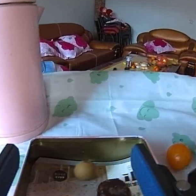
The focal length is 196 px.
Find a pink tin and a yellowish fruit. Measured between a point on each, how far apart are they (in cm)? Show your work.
Pink tin: pixel (80, 144), depth ≈ 24.8 cm
Yellowish fruit: pixel (85, 170), depth ≈ 22.6 cm
Offset across the image ≈ 2.8 cm
Depth offset = 24.8 − 22.6 = 2.2 cm
Straight-line distance = √(offset across the image² + depth offset²) = √(2.8² + 2.2²) = 3.6 cm
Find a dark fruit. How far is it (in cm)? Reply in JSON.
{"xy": [114, 193], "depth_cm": 18.2}
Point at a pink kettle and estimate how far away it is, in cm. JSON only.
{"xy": [6, 69], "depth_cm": 26.9}
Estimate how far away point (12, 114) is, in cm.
29.4
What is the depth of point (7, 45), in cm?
25.8
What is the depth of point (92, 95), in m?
0.423
